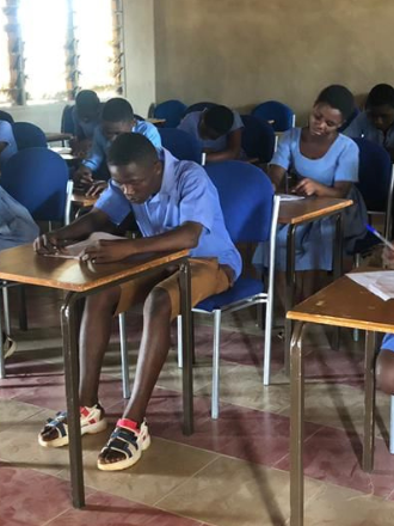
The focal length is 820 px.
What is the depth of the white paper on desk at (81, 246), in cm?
269.3
